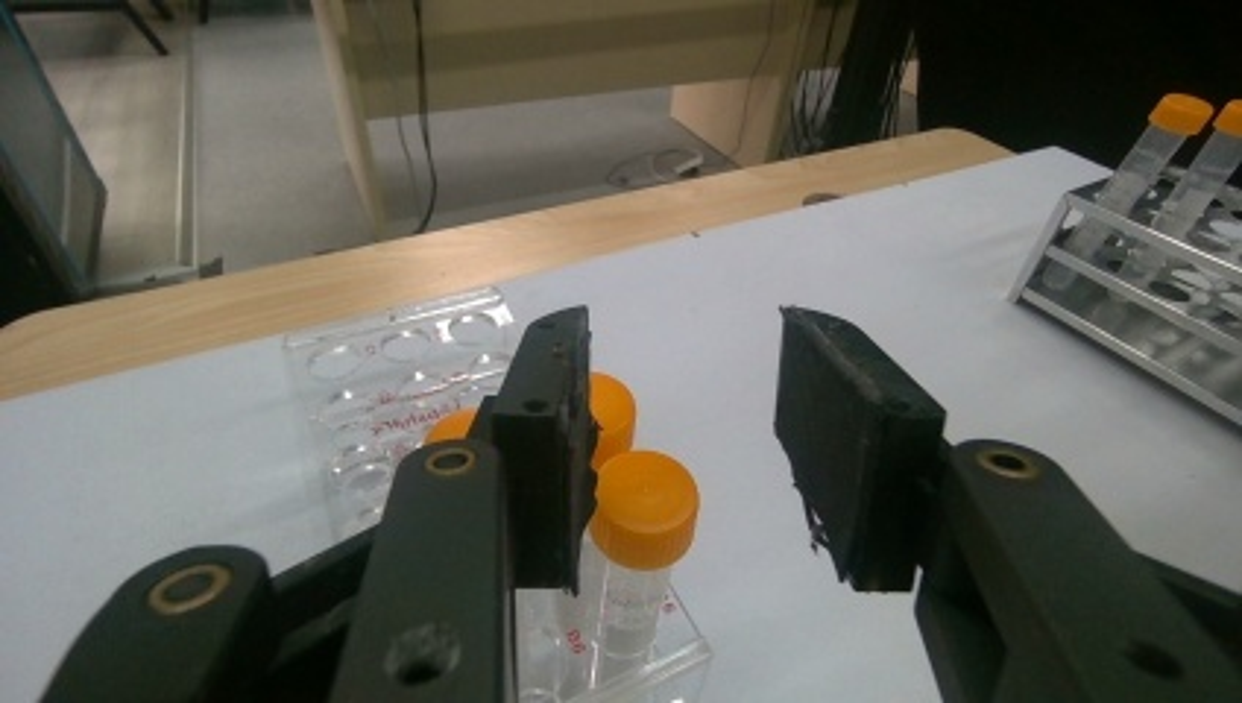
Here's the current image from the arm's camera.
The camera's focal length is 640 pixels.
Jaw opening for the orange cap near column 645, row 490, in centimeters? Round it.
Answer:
Roughly 2 cm.
